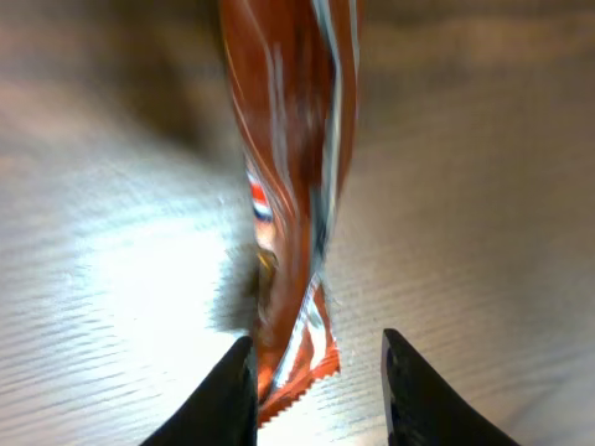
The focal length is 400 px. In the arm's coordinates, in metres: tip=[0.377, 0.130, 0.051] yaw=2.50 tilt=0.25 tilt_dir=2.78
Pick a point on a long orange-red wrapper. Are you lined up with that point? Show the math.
Long orange-red wrapper: at (291, 37)
Spot straight below the gripper: (276, 277)
Gap right in the picture ≈ 0.005 m
Gap up in the picture ≈ 0.075 m
Picture right, in the arm's axes = (cos(yaw), sin(yaw)) = (cos(2.50), sin(2.50)) = (-0.801, 0.598)
Picture up, in the arm's axes = (-sin(yaw), cos(yaw)) = (-0.598, -0.801)
Move = gap right * picture right + gap up * picture up = 0.005 * (-0.801, 0.598) + 0.075 * (-0.598, -0.801) = (-0.049, -0.057) m
Goal = tip + move = (0.377, 0.130) + (-0.049, -0.057) = (0.328, 0.073) m
Distance to move = sqrt((-0.049)^2 + (-0.057)^2) = 0.075 m
Lined up (within 0.02 m)? 0.075 >= 0.02, so no
